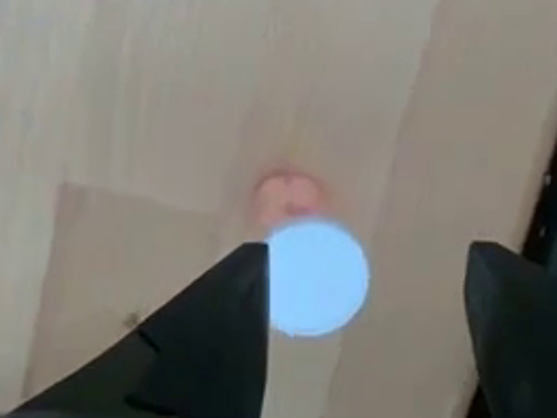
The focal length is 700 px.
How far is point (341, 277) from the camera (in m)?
0.15
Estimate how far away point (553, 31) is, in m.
0.21
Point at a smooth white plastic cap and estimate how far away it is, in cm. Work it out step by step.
Position in the image: (320, 266)
Edge pixels: (318, 219), (318, 335)
Apparent size = 335 − 219 = 116 px
Real size ≈ 2.6 cm
Depth = focal length × real size ÷ apparent size = 700 × 2.6 ÷ 116 = 15.7 cm
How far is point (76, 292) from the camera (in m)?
0.21
